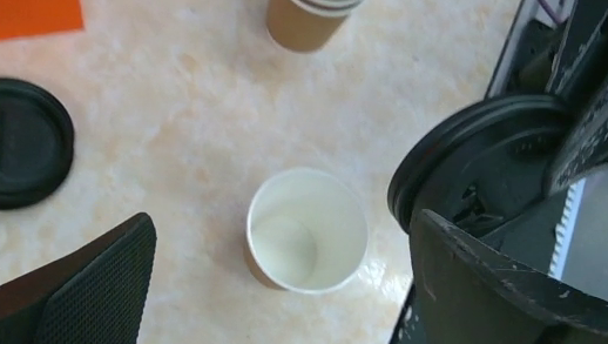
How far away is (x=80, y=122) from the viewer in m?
0.422

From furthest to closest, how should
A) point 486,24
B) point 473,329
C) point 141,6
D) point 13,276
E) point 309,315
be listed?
point 486,24 > point 141,6 > point 309,315 > point 13,276 > point 473,329

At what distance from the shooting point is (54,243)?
0.385m

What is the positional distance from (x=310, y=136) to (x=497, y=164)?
11.05 inches

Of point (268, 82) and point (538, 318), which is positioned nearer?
point (538, 318)

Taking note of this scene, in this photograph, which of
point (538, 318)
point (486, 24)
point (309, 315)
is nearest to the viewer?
point (538, 318)

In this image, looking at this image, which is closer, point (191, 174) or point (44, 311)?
point (44, 311)

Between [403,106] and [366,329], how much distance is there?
22.3cm

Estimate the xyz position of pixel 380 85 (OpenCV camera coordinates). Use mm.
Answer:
(78, -89, 520)

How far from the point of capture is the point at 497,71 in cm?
57.0

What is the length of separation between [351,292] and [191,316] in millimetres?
136

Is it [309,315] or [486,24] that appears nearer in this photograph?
[309,315]

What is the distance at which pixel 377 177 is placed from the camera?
1.586ft

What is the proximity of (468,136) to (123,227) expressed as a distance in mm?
138

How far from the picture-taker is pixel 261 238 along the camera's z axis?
0.432 metres

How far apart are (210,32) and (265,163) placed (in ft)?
0.469

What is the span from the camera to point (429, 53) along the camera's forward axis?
1.812 ft

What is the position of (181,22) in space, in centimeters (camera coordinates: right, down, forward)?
(-11.9, -14.4, 48.0)

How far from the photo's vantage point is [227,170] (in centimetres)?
44.4

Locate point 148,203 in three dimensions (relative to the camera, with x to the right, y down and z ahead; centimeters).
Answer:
(-12.9, 2.6, 41.6)

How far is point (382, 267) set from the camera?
0.456m

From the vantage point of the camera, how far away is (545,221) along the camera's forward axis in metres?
0.514

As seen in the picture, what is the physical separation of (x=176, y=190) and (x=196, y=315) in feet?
0.339
